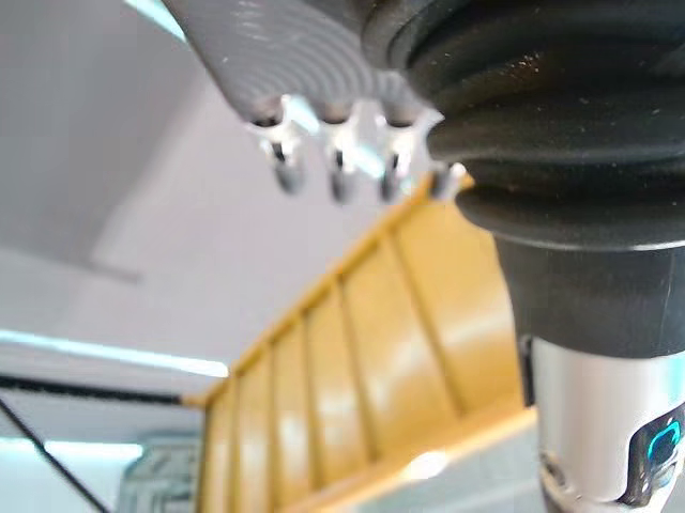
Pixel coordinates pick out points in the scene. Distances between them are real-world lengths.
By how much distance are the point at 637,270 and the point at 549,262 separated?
0.014m

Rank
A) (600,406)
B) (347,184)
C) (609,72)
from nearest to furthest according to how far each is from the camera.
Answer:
1. (609,72)
2. (600,406)
3. (347,184)

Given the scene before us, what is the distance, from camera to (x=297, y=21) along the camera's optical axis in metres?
0.071

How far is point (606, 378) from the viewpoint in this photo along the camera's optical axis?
0.071 metres

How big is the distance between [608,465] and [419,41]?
0.101 m

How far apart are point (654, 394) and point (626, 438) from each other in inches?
0.52

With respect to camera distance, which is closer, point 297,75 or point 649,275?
point 649,275

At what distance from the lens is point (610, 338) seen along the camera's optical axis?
0.067 meters

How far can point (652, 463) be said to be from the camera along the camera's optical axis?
76mm

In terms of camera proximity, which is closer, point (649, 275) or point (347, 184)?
point (649, 275)

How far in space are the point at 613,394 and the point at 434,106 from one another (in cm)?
7.3

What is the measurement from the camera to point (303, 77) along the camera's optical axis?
85mm

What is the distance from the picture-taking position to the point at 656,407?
6.9 centimetres

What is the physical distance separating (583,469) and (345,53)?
4.51 inches

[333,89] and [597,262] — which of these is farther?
[333,89]

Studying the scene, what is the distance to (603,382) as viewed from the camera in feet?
0.234

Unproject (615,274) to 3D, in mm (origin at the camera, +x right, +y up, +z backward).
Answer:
(51, -1, -63)

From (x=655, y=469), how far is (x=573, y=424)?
0.022 metres

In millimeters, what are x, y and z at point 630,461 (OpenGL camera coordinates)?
(66, -46, -77)

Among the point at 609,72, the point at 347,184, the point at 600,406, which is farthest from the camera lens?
the point at 347,184

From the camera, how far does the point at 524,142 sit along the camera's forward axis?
0.170 ft

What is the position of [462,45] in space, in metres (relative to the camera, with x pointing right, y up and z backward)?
(0.018, 0.037, -0.054)

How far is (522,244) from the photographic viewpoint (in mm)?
67
